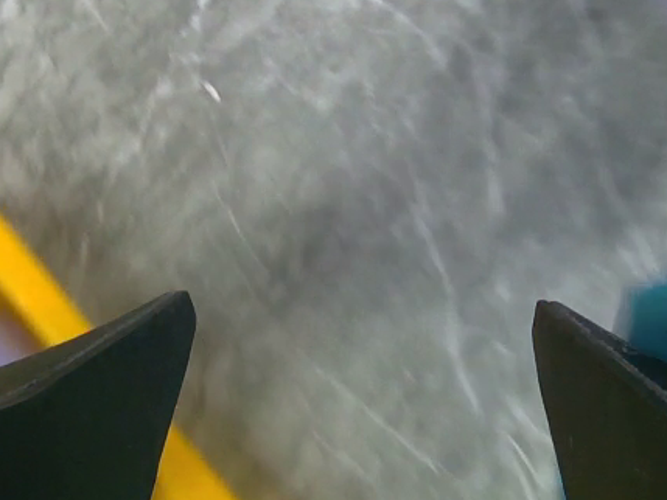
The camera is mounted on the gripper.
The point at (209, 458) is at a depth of 259 mm.
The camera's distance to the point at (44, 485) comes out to 91 mm.
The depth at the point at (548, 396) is 134 mm.
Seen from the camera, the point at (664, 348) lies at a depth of 101 mm.
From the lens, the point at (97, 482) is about 107 mm away.
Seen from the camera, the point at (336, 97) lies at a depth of 295 mm.
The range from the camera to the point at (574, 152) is 336 mm.
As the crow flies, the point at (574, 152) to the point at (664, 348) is 259 mm.
